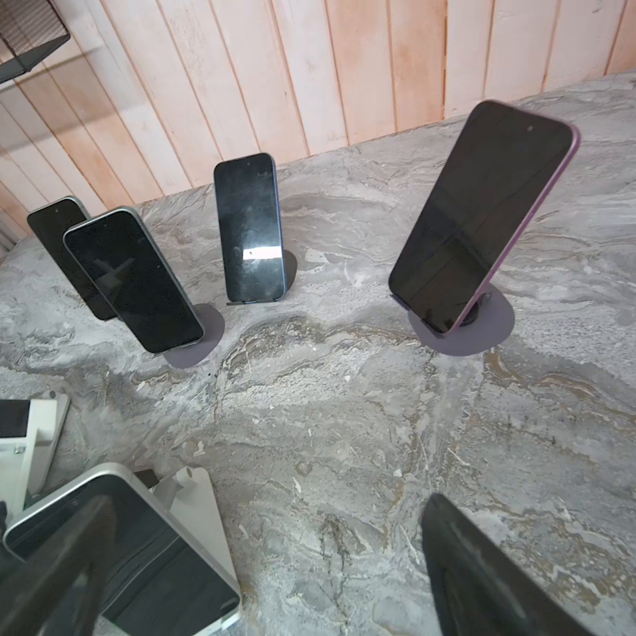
Question: Which direction along each gripper axis, and how far, to get the fingertips on the silver-edged phone at <135, 545>? No need to be exact.
Answer: The hand-frame displacement from the fingertips to the silver-edged phone at <135, 545> is 8cm left, 13cm down and 7cm forward.

Question: How far does the hand have to reach forward to get level with the white phone stand at <194, 506>? No need to be exact.
Answer: The approach depth from the fingertips to the white phone stand at <194, 506> is about 14cm.

Question: Lateral offset, tool tip to the white phone stand at <194, 506>? No need to be exact.
Answer: Compared with the fingertips, the white phone stand at <194, 506> sits off to the side by 6cm left.

